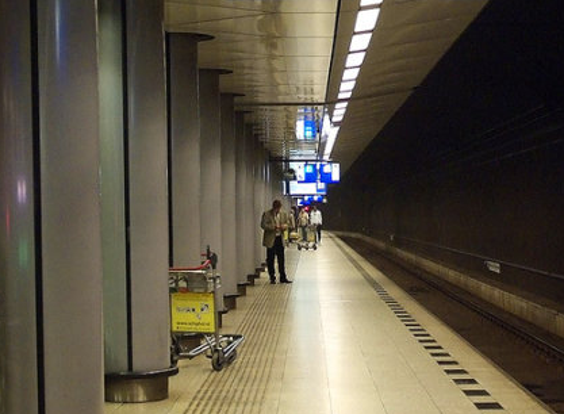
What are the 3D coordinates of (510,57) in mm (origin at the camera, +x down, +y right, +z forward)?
(-2204, 3377, 16938)

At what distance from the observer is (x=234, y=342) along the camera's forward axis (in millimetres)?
11350

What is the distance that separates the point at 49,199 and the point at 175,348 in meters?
4.92

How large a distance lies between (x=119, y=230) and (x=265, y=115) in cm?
1420

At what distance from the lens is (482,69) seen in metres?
18.8

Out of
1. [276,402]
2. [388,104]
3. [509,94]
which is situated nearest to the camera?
[276,402]

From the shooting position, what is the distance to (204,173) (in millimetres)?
15980

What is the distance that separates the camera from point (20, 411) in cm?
615

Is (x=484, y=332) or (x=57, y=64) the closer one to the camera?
(x=57, y=64)

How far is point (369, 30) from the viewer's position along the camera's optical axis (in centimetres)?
1363

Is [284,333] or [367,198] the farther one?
[367,198]

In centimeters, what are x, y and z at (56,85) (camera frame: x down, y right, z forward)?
(-64, -119, 611)

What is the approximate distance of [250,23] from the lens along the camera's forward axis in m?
12.1

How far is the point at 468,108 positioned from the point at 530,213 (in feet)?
15.1

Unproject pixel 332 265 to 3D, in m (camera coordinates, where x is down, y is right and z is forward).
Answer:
(1.68, 1.43, 32.62)

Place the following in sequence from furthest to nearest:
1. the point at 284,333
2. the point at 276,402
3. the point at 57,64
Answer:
1. the point at 284,333
2. the point at 276,402
3. the point at 57,64

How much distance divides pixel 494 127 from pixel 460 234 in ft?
20.6

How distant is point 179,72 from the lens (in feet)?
42.2

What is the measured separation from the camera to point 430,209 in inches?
1316

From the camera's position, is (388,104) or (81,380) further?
(388,104)

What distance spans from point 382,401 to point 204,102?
797 cm

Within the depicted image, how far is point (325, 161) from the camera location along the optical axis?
5246cm

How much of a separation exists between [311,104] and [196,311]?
1065 centimetres
